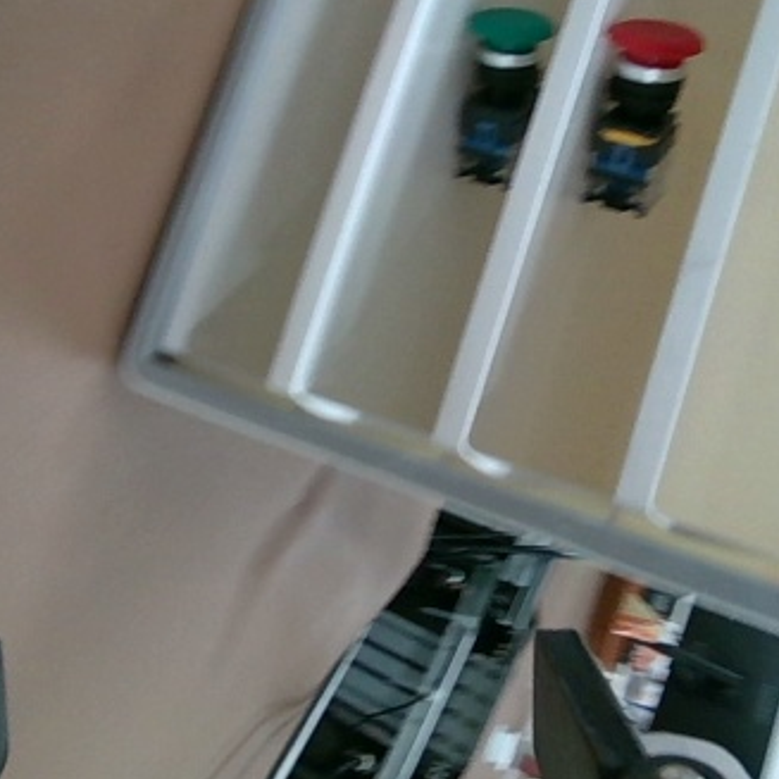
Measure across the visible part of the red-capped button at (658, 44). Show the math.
Actual size: about 3.5 cm
Edges: (615, 44), (703, 44)
Size in the image = 703 - 615 = 88 px
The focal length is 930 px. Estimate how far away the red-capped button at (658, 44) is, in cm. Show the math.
Depth = focal length * actual size / size in the image = 930 * 3.5 / 88 = 37.0 cm
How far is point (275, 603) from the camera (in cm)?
61.5
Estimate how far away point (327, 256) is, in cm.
36.0
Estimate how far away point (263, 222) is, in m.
0.423
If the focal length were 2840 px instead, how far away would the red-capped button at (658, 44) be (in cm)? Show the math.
Depth = focal length * actual size / size in the image = 2840 * 3.5 / 88 = 113.0 cm
